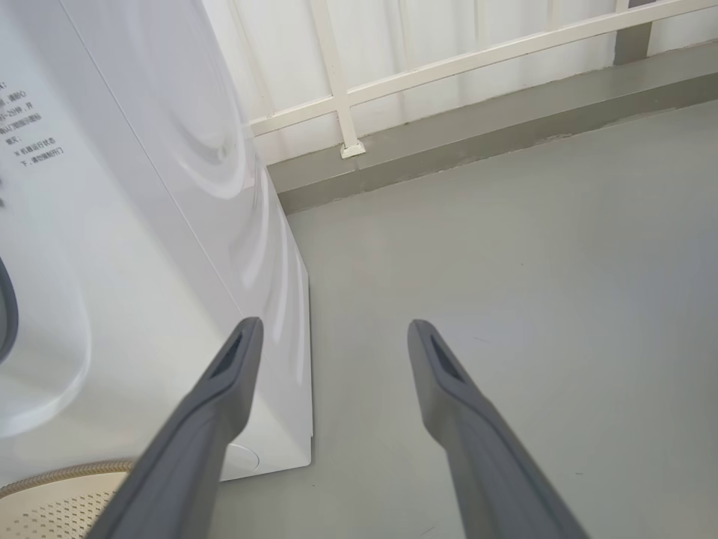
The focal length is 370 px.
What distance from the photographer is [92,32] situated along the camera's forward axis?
0.697 feet

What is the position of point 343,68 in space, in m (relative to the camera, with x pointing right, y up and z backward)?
(-0.042, 0.535, -0.984)

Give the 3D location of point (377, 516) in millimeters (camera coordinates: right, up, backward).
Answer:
(20, -280, -424)

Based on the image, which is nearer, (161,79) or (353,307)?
(161,79)

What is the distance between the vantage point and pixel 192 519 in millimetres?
55

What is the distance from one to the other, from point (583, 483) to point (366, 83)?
0.975 m

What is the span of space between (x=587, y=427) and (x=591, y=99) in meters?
0.889

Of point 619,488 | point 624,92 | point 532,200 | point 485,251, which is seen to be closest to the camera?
point 619,488

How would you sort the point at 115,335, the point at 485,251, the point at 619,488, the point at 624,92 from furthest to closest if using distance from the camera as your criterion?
the point at 624,92 > the point at 485,251 > the point at 619,488 > the point at 115,335

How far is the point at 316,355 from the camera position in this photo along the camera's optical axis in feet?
2.066

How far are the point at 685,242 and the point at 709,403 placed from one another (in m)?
0.304

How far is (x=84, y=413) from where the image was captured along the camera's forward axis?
346 mm

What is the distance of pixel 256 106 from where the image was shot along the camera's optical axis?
100.7 cm

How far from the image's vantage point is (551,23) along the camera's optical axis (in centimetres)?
95.4

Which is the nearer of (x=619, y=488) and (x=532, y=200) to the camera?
(x=619, y=488)

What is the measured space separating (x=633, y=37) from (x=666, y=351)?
1016 millimetres

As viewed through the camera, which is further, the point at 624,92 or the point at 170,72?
the point at 624,92

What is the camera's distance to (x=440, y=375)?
89mm

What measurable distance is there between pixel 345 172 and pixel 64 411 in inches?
32.60

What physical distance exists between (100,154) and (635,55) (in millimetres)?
1409

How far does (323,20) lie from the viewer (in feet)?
2.878

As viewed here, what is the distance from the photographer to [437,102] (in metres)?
1.149

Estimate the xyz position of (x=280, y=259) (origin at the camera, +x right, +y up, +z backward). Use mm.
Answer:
(-124, 16, -579)
